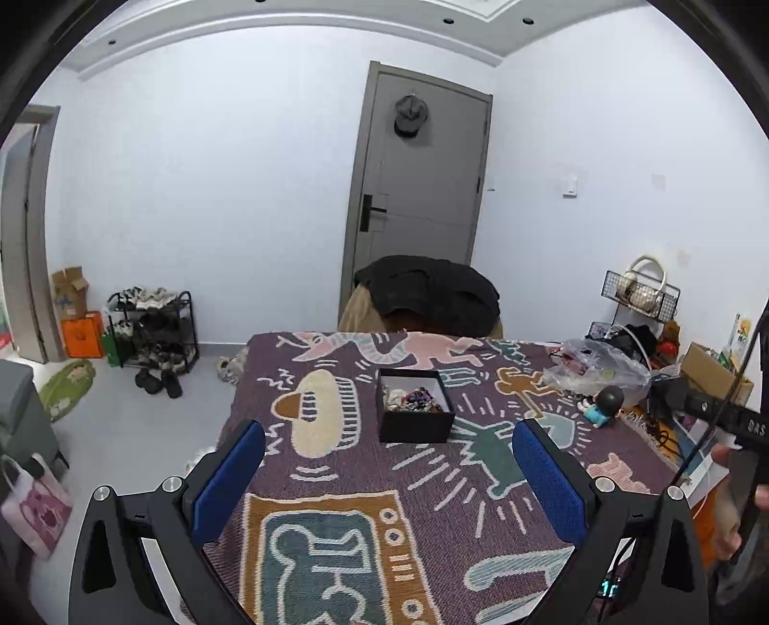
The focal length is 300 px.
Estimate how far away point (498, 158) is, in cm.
159.8
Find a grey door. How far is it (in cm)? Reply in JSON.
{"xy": [423, 193], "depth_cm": 175.9}
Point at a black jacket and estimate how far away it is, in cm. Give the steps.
Position in the image: (428, 293)
Edges: (355, 273), (499, 310)
Size in pixels = √((499 - 355)² + (310 - 273)²) = 149 px
True size ≈ 49.6 cm
Distance = focal length × true size / size in pixels = 300 × 49.6 / 149 = 99.9 cm
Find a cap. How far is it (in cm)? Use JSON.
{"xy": [410, 115], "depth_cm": 139.9}
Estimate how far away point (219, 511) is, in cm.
6.8
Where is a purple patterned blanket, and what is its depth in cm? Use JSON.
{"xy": [365, 481], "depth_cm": 34.1}
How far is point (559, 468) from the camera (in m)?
0.07
